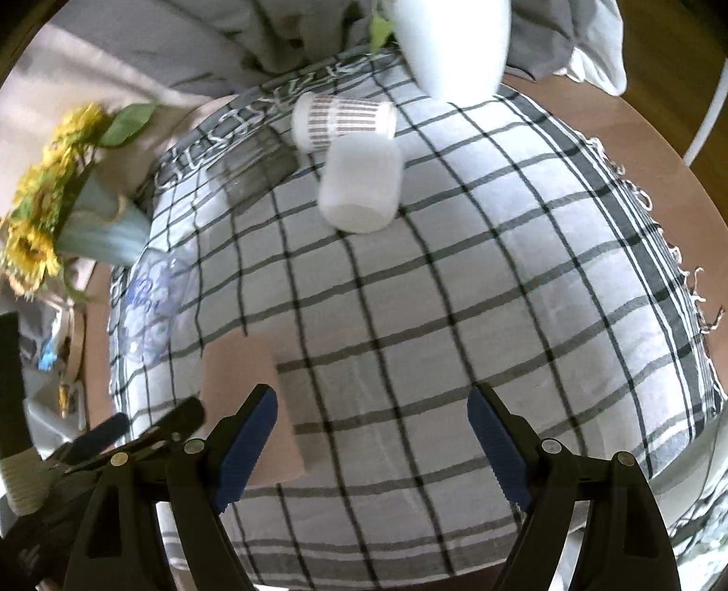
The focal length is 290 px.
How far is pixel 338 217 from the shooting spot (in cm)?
22.4

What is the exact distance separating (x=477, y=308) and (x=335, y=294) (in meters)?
0.113

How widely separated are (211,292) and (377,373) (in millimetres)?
201

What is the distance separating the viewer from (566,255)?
19.0cm

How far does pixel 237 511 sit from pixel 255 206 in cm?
32.1

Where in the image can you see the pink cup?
[239, 365]

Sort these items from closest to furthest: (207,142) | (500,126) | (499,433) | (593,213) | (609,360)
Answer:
(499,433) → (609,360) → (593,213) → (500,126) → (207,142)

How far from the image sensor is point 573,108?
0.242 metres

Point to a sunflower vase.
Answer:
[95,221]

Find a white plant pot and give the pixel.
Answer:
(450, 37)

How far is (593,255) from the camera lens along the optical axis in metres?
0.181

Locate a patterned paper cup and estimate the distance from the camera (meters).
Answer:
(344, 120), 0.244 meters

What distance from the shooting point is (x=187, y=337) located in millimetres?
275

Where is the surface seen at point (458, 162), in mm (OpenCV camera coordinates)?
(89, -129, 248)

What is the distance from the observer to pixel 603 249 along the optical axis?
0.180 m

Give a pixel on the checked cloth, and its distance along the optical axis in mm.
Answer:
[462, 316], 201 mm

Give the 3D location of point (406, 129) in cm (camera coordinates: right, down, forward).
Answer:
(4.5, -18.5, 28.3)

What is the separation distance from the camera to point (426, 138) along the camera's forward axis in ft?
0.888

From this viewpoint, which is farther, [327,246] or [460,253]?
[327,246]

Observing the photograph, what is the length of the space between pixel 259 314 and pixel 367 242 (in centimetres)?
11.7

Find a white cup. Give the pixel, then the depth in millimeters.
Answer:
[361, 188], 201 millimeters

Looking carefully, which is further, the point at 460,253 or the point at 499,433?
the point at 460,253

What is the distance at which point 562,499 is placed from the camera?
4.4 centimetres
